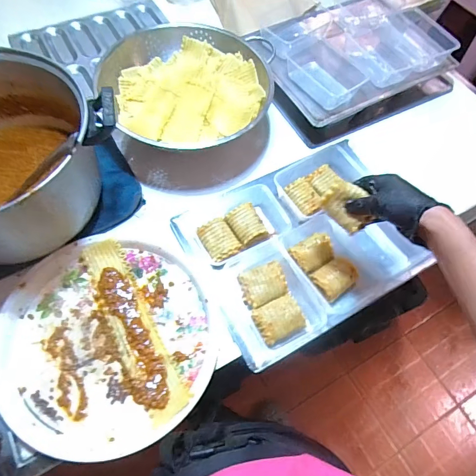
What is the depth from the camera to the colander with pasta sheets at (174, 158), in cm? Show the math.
Opposite edges: (93, 89), (274, 89)
Actual span parallel to the image plane ~ 39.0 cm
Apparent span = 274 - 93 = 181 px
Focal length ~ 360 px
Depth = focal length * actual span / apparent span = 360 * 39.0 / 181 = 77.6 cm
